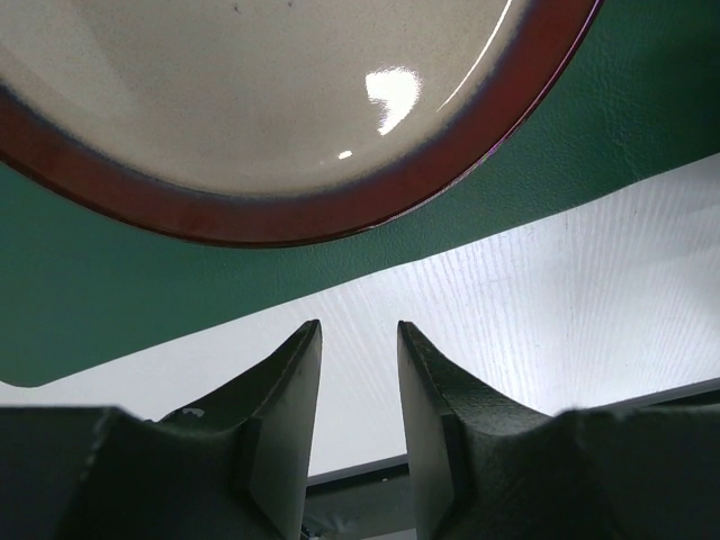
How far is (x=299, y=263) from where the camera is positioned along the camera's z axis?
203 millimetres

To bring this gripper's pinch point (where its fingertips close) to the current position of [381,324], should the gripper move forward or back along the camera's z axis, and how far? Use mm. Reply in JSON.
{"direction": "forward", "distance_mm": 91}

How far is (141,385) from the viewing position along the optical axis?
260mm

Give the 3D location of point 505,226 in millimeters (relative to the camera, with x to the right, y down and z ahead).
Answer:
(65, -23, 198)

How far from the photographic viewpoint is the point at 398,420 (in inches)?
12.55

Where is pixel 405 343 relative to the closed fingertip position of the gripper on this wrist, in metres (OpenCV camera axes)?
(0.014, 0.001, -0.030)

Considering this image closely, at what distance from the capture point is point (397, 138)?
0.15m

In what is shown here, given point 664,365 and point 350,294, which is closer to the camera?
point 350,294

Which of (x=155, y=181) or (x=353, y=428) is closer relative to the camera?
(x=155, y=181)

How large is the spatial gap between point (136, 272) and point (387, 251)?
114mm

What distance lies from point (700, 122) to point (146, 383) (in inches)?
11.88

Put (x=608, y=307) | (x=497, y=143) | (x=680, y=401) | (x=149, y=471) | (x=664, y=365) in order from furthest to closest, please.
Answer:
(x=680, y=401)
(x=664, y=365)
(x=608, y=307)
(x=497, y=143)
(x=149, y=471)

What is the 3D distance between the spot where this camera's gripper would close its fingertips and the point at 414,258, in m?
0.07

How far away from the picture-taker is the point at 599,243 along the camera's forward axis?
8.54 inches

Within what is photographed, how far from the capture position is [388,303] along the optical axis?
0.23 meters

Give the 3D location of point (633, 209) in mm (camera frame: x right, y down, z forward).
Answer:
(127, -31, 205)

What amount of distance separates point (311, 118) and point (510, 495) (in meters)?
0.13

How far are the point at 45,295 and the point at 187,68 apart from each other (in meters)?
0.14

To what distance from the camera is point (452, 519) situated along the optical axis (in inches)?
2.65

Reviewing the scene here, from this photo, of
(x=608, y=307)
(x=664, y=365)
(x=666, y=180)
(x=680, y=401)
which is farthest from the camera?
(x=680, y=401)

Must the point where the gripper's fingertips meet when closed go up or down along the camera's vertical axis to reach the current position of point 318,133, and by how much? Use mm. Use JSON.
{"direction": "up", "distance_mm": 67}

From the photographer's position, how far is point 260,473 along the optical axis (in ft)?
0.21

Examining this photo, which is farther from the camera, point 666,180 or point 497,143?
point 666,180

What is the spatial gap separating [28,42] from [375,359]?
0.681 feet

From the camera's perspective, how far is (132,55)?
12.9 centimetres

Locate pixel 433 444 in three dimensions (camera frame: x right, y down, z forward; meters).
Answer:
(0.012, 0.028, 0.072)

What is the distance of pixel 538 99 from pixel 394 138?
1.88 inches
